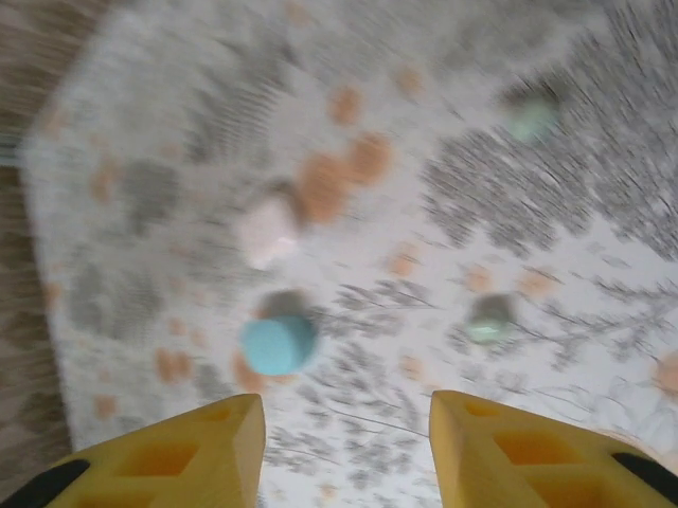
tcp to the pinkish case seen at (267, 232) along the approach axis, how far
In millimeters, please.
Approximately 196 millimeters.
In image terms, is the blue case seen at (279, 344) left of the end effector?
Yep
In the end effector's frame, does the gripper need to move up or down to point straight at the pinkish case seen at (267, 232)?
It's down.
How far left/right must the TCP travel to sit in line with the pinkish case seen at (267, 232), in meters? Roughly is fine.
About 0.05 meters to the left, I think.
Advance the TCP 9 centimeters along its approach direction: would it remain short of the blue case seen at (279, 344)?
Yep
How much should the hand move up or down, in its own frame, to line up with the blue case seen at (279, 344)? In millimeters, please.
Shift 104 millimeters down.
